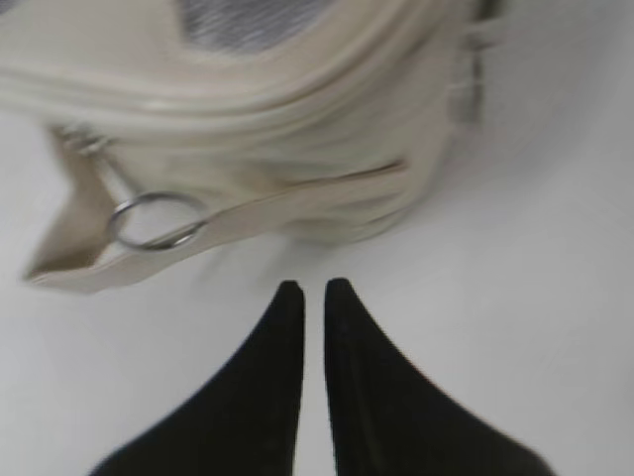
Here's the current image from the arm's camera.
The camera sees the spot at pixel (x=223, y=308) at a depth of 237 millimetres.
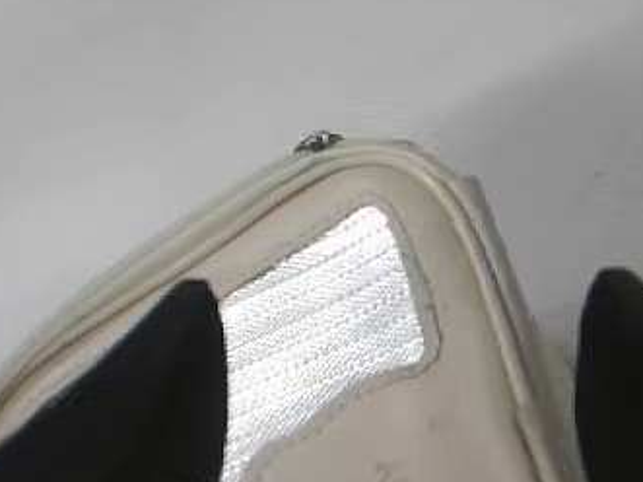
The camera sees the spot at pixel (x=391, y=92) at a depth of 395 millimetres.
